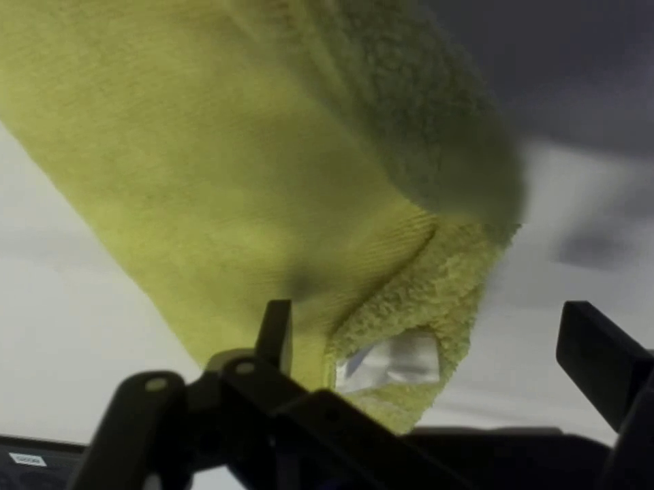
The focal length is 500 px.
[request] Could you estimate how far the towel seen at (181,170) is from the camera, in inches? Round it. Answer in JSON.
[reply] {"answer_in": 6}
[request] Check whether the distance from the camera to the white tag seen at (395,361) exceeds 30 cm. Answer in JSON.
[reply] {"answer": false}
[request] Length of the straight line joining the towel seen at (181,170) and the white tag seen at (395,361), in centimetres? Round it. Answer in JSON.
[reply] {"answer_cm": 10}
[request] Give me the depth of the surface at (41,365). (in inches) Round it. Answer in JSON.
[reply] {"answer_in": 10}
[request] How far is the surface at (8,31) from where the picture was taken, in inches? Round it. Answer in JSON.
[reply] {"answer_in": 5}
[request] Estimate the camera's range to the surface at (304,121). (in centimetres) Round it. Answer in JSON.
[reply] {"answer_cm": 14}
